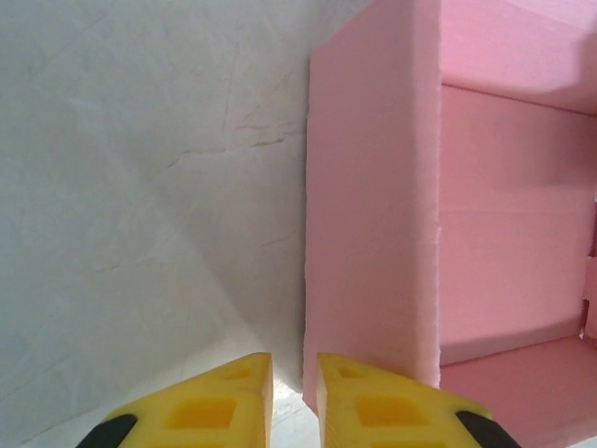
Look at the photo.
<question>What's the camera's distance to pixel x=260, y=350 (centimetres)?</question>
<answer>10.9 centimetres</answer>
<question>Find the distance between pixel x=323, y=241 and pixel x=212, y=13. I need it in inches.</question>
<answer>2.5 inches</answer>
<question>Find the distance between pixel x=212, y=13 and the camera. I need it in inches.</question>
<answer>3.7 inches</answer>
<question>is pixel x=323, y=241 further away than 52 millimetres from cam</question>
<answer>yes</answer>
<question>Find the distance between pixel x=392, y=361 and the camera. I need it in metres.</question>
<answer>0.079 metres</answer>
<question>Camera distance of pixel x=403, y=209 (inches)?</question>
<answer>3.0 inches</answer>
